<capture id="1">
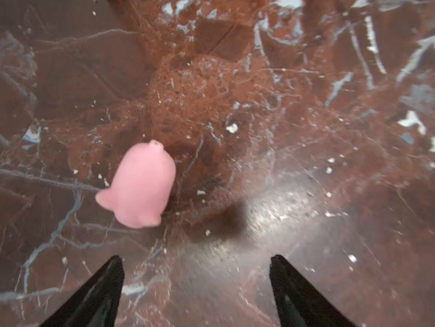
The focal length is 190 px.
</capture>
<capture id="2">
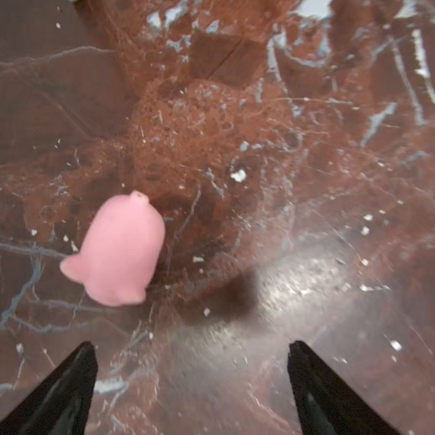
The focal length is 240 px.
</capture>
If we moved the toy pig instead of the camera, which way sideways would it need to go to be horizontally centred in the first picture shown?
right

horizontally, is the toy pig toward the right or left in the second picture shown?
left

